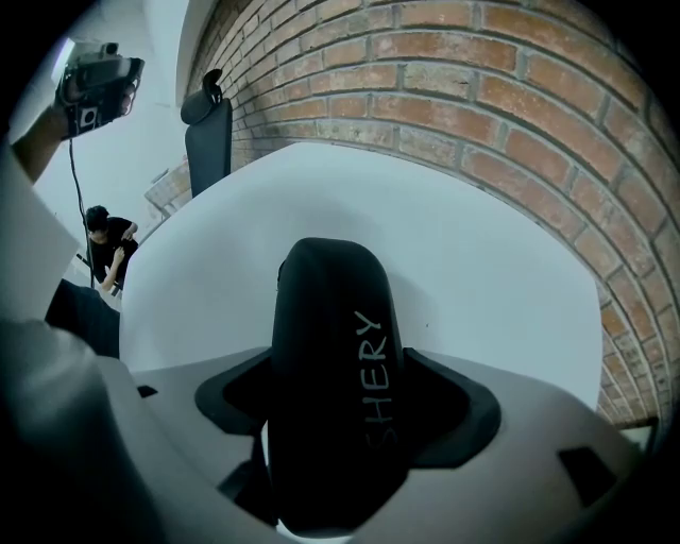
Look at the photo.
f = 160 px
If I'm looking through this camera, how far away is the white table at (447, 266) (mm)? A rough figure will do. Answer: 142
If I'm looking through this camera, how far away is the spot at (409, 240) (mm)? A rough figure will do. Answer: 164
If I'm looking through this camera, how far away is the spot at (439, 339) (mm)? A rough figure will do. Answer: 108
